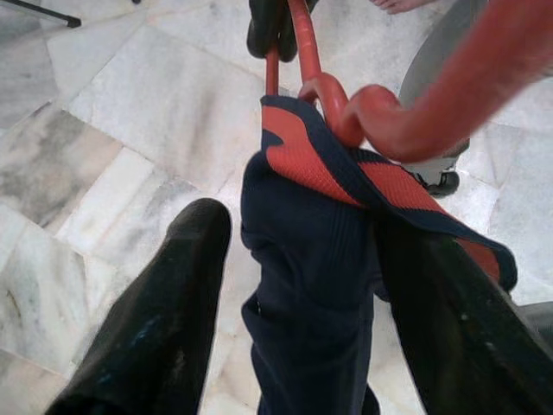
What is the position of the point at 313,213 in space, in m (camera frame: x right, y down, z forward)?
(0.009, 0.001, 0.088)

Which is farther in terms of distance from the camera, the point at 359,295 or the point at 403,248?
the point at 359,295

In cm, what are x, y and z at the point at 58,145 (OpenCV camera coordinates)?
(-58.9, -17.3, 92.0)

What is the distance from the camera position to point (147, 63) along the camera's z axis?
2.958 ft

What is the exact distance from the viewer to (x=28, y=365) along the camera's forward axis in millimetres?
871

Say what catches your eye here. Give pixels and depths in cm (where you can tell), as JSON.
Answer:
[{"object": "red hanger", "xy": [302, 52]}, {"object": "navy garment", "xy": [311, 284], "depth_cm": 9.6}]

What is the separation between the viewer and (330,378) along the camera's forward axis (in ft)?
0.38

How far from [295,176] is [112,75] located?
39.62 inches

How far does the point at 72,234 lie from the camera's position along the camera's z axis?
88.3 cm

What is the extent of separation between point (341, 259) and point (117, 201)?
88.4 cm

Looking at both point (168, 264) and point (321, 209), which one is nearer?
point (168, 264)

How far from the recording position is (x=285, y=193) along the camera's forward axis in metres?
0.09

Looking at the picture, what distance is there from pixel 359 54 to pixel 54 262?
91.4cm

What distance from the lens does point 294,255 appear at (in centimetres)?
9.7

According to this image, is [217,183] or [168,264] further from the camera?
[217,183]

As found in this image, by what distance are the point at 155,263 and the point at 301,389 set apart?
8.0 centimetres

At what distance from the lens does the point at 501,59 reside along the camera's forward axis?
0.209ft

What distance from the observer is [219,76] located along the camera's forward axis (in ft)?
2.82
